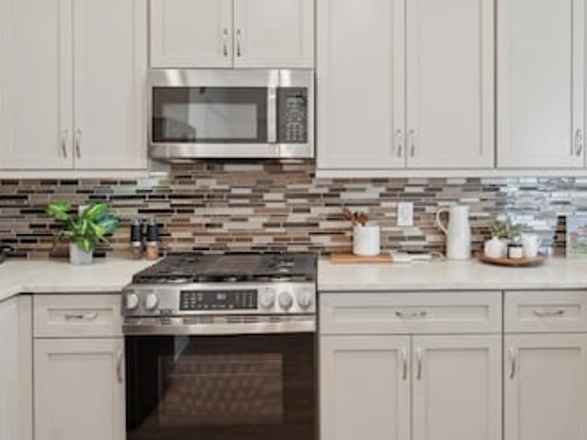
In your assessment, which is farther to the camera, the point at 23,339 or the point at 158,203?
the point at 158,203

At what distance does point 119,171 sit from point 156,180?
314 millimetres

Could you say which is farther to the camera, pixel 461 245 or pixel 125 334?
pixel 461 245

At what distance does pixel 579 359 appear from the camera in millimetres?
2516

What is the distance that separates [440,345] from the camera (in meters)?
2.53

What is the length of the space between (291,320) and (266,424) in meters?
0.42

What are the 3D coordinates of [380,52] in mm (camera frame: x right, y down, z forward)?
(399, -765, 2789)

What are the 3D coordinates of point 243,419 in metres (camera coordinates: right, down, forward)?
(-0.19, 0.77, 2.51)

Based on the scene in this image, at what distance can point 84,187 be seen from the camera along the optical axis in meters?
3.20

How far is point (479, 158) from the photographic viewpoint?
2811 millimetres

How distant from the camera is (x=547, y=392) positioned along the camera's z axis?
99.8 inches

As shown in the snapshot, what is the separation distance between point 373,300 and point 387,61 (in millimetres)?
1084

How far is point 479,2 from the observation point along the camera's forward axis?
9.03 feet

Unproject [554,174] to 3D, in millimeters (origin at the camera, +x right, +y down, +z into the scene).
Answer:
(1214, -210, 2825)

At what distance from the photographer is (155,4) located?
280 centimetres

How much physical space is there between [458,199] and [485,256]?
1.16 ft

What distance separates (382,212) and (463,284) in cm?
76

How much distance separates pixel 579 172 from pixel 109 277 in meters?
2.14

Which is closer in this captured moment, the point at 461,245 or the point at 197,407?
the point at 197,407

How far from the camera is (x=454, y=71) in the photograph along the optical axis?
279 cm

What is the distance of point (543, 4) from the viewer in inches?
108
